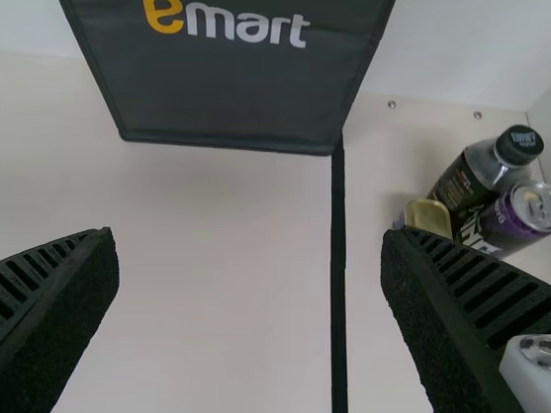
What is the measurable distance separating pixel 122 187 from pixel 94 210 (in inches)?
1.76

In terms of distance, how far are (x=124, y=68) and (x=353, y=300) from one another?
1.199ft

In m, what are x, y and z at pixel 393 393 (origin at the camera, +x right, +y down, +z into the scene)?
(0.128, 0.204, 0.417)

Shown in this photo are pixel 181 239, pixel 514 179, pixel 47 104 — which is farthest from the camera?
pixel 47 104

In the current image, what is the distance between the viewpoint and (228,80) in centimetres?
42.6

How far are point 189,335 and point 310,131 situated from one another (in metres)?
0.288

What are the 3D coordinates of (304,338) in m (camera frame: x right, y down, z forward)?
(0.032, 0.149, 0.435)

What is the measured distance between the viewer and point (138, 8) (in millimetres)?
347

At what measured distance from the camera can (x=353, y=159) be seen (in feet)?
1.809

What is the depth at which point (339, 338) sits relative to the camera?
1.440 feet

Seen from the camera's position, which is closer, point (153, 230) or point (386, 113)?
point (153, 230)

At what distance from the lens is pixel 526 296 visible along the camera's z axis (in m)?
0.077

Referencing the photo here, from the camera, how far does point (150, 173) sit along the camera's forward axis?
51.0cm

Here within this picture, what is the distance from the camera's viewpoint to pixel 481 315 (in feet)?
0.246

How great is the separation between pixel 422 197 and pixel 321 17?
0.293 metres

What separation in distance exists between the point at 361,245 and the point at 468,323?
427 millimetres

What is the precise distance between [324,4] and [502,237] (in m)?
0.279

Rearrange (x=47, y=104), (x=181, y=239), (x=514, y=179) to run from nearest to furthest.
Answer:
1. (x=514, y=179)
2. (x=181, y=239)
3. (x=47, y=104)

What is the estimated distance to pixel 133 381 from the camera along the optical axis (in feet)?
1.307

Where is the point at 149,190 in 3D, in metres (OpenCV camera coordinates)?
(-0.161, -0.021, 0.499)

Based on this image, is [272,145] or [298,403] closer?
[298,403]

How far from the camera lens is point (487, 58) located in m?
0.542
